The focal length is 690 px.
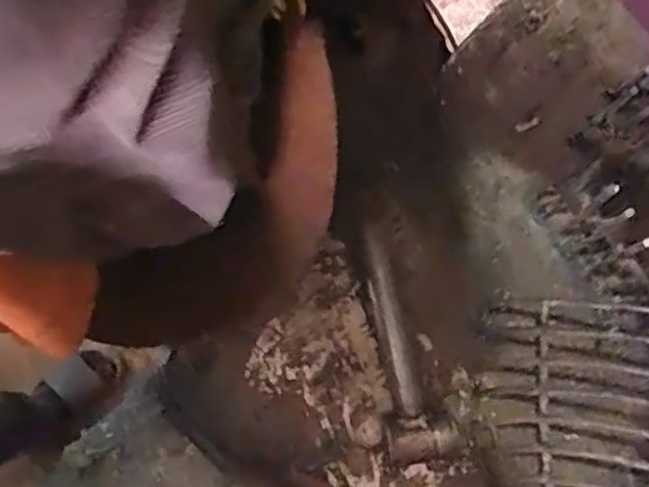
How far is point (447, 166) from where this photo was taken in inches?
21.85

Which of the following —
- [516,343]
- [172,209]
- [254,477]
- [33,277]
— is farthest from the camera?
[516,343]

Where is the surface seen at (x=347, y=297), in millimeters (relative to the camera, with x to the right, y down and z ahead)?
(18, 42, 539)

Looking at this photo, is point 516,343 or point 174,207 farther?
point 516,343

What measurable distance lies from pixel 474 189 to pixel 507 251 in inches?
2.23

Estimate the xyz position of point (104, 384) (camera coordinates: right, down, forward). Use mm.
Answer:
(-420, 270, 1332)

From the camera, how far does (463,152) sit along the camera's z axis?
55.6 cm

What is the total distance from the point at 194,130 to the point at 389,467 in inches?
14.05

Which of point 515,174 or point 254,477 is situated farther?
point 515,174

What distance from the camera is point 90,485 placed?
49.9 centimetres

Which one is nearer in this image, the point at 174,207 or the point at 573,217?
the point at 174,207

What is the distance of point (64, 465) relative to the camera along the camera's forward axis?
506 millimetres

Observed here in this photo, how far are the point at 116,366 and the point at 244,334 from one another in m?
0.907

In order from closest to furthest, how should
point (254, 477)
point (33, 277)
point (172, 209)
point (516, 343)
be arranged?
point (33, 277)
point (172, 209)
point (254, 477)
point (516, 343)

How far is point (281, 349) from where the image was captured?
1.733 feet

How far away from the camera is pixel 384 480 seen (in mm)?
512

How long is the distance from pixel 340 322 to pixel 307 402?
66 mm

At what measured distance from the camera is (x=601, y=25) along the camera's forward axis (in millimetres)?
553

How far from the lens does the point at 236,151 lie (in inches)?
12.07

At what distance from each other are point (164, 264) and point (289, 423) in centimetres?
16.4

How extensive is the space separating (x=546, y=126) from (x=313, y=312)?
0.241 m

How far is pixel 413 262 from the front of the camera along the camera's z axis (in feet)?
1.793

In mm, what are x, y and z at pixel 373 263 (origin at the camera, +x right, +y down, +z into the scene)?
(38, 15, 526)
